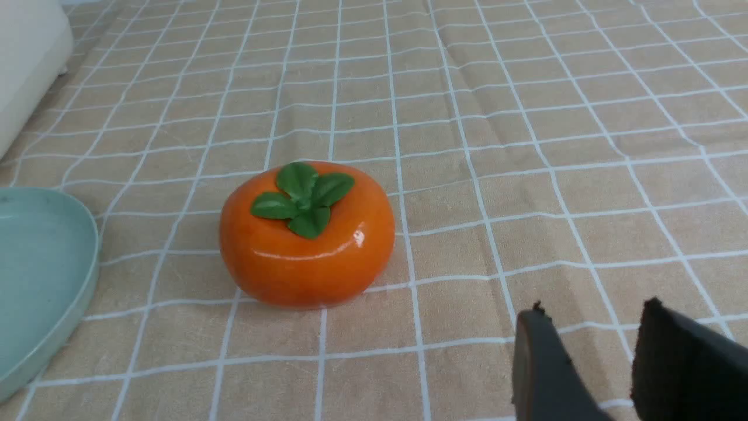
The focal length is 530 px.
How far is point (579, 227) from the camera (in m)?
0.305
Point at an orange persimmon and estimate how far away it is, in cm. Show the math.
Position in the image: (304, 245)
Opposite edges: (219, 235), (394, 235)
Span in the image = 394 - 219 = 175 px
Physical span: about 8.6 cm
Depth = focal length * physical span / span in the image = 530 * 8.6 / 175 = 26.0 cm
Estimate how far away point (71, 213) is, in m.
0.340
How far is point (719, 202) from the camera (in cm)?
30.9
